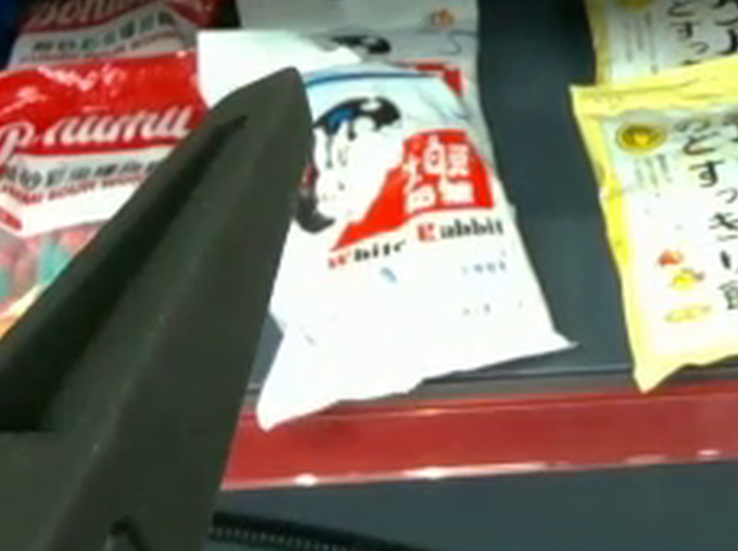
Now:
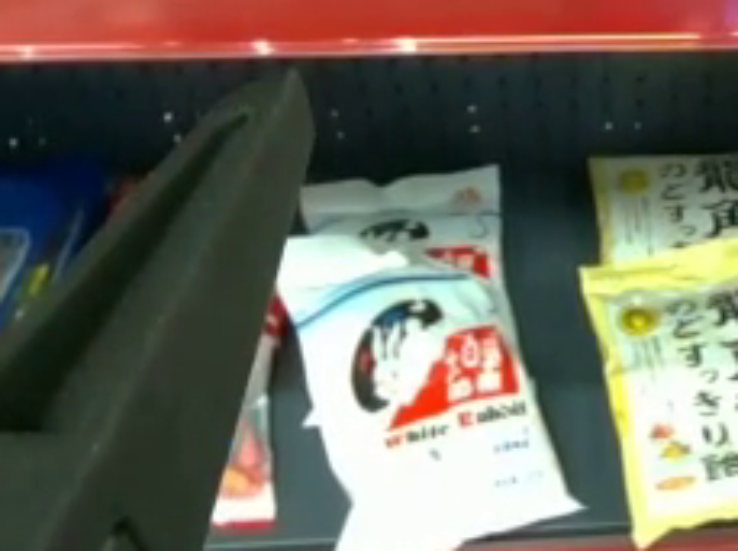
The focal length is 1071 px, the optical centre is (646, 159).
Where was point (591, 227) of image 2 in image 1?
[585, 50]
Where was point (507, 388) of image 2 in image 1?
[480, 202]
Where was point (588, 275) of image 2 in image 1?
[580, 94]
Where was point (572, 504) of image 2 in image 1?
[558, 340]
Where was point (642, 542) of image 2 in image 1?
[646, 384]
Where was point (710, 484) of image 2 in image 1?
[730, 314]
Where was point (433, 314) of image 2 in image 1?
[389, 113]
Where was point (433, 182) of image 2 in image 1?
out of view
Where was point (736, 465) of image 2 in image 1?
out of view
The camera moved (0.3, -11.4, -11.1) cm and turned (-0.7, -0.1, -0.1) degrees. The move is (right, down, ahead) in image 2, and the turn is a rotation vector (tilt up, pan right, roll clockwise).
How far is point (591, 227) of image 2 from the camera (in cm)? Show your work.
Same point in image 1: (585, 50)
Lens distortion: small
With the camera's turn undone = (585, 50) rotated by (0.7, 0.1, 0.1) degrees = (587, 37)
Shift in y = 37 - 227 = -190 px
Pixels from centre = 37 - 159 = -122 px
Depth = (focal length * move down - pixels from centre * move ahead) / shift = (1071 * (-11.4) - (-122) * (-11.1)) / (-190) = (-12209.4 - 1354.2) / (-190) = -13563.6 / (-190) = 71.4 cm
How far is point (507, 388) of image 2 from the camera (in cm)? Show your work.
Same point in image 1: (480, 202)
Lens distortion: small
With the camera's turn undone = (480, 202) rotated by (0.7, 0.1, 0.1) degrees = (482, 189)
Shift in y = 189 - 388 = -199 px
Pixels from centre = 189 - 159 = 30 px
Depth = (focal length * move down - pixels from centre * move ahead) / shift = (1071 * (-11.4) - 30 * (-11.1)) / (-199) = (-12209.4 - (-333)) / (-199) = -11876.4 / (-199) = 59.7 cm
